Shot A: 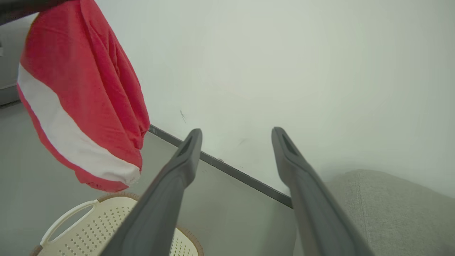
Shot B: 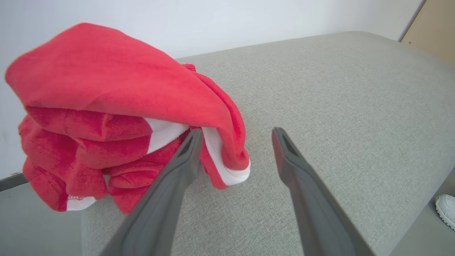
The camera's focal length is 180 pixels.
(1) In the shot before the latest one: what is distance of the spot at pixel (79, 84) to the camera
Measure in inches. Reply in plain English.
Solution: The photo places the spot at pixel (79, 84) at a depth of 6.6 inches.
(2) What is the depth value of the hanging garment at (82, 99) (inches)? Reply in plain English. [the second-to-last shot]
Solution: From where the picture was taken, the hanging garment at (82, 99) is about 6.8 inches away.
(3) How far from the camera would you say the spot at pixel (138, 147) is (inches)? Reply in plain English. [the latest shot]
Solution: The distance from the camera to the spot at pixel (138, 147) is 5.1 inches.
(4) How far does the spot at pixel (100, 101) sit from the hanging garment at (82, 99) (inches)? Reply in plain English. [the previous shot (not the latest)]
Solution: In the real scene, the hanging garment at (82, 99) and the spot at pixel (100, 101) are separated by 0.7 inches, point to point.
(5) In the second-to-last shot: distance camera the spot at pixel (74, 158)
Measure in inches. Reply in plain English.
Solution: The estimated depth of the spot at pixel (74, 158) from the camera is 6.8 inches.
